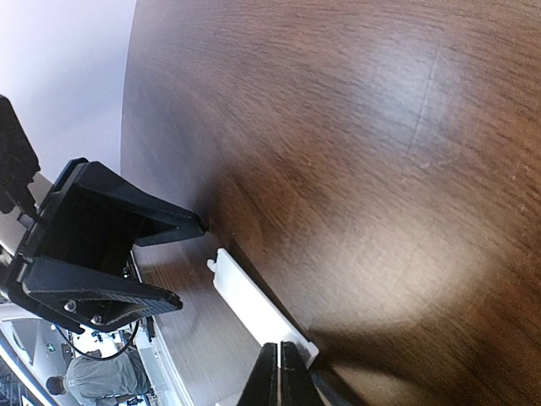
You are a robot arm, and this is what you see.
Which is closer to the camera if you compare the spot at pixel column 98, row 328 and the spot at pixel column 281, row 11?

Going with the spot at pixel column 281, row 11.

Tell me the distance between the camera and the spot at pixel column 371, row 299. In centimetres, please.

I'd estimate 6.6 cm.

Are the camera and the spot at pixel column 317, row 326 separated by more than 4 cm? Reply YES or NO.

YES.

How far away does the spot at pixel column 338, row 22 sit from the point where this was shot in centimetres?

I'd say 6.4 cm.

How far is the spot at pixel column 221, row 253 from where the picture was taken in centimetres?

Its depth is about 12.7 cm.

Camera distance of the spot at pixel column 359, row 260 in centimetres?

6.9 cm from the camera.

